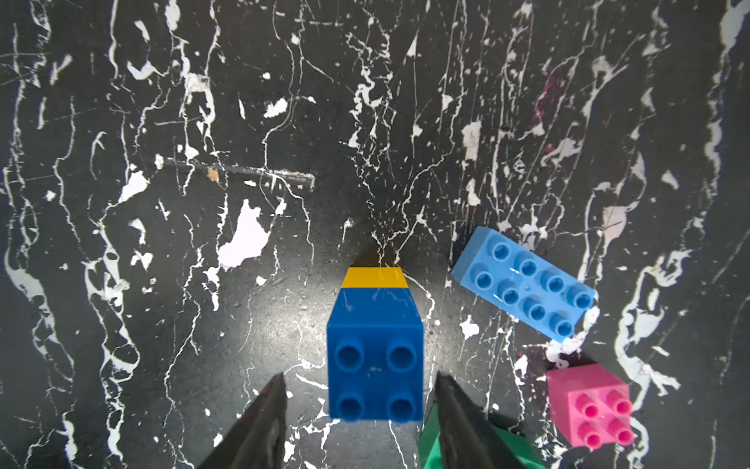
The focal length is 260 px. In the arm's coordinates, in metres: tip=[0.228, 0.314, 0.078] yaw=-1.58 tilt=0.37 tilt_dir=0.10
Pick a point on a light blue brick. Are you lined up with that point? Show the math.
Light blue brick: at (523, 283)
Going straight down, the gripper lands at: (366, 386)
Error right in the image ≈ 0.081 m
Error up in the image ≈ 0.025 m
Image right, in the arm's axes = (cos(yaw), sin(yaw)) = (cos(-1.58), sin(-1.58)) = (-0.009, -1.000)
Image up, in the arm's axes = (-sin(yaw), cos(yaw)) = (1.000, -0.009)
Move = error right × image right + error up × image up = 0.081 × (-0.009, -1.000) + 0.025 × (1.000, -0.009) = (0.024, -0.081) m
New position = tip + move = (0.228, 0.314) + (0.024, -0.081) = (0.252, 0.233) m
Length of the move = √(0.024² + (-0.081)²) = 0.084 m
Lined up (within 0.02 m)? 0.084 ≥ 0.02, so no
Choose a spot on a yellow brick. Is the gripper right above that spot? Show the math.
Yellow brick: at (375, 278)
Going straight down, the gripper lands at: (366, 386)
Error right in the image ≈ 0.003 m
Error up in the image ≈ 0.027 m
Image right, in the arm's axes = (cos(yaw), sin(yaw)) = (cos(-1.58), sin(-1.58)) = (-0.009, -1.000)
Image up, in the arm's axes = (-sin(yaw), cos(yaw)) = (1.000, -0.009)
Move = error right × image right + error up × image up = 0.003 × (-0.009, -1.000) + 0.027 × (1.000, -0.009) = (0.027, -0.003) m
New position = tip + move = (0.228, 0.314) + (0.027, -0.003) = (0.255, 0.311) m
Length of the move = √(0.027² + (-0.003)²) = 0.027 m
Lined up (within 0.02 m)? 0.027 ≥ 0.02, so no
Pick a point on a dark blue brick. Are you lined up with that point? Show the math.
Dark blue brick: at (375, 357)
Going straight down, the gripper lands at: (366, 386)
Error right in the image ≈ 0.004 m
Error up in the image ≈ 0.016 m
Image right, in the arm's axes = (cos(yaw), sin(yaw)) = (cos(-1.58), sin(-1.58)) = (-0.009, -1.000)
Image up, in the arm's axes = (-sin(yaw), cos(yaw)) = (1.000, -0.009)
Move = error right × image right + error up × image up = 0.004 × (-0.009, -1.000) + 0.016 × (1.000, -0.009) = (0.016, -0.004) m
New position = tip + move = (0.228, 0.314) + (0.016, -0.004) = (0.244, 0.310) m
Length of the move = √(0.016² + (-0.004)²) = 0.016 m
Lined up (within 0.02 m)? 0.016 < 0.02, so yes
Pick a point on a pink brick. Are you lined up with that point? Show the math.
Pink brick: at (588, 406)
Going straight down, the gripper lands at: (366, 386)
Error right in the image ≈ 0.117 m
Error up in the image ≈ -0.037 m
Image right, in the arm's axes = (cos(yaw), sin(yaw)) = (cos(-1.58), sin(-1.58)) = (-0.009, -1.000)
Image up, in the arm's axes = (-sin(yaw), cos(yaw)) = (1.000, -0.009)
Move = error right × image right + error up × image up = 0.117 × (-0.009, -1.000) + (-0.037) × (1.000, -0.009) = (-0.038, -0.117) m
New position = tip + move = (0.228, 0.314) + (-0.038, -0.117) = (0.190, 0.197) m
Length of the move = √((-0.038)² + (-0.117)²) = 0.123 m
Lined up (within 0.02 m)? 0.123 ≥ 0.02, so no
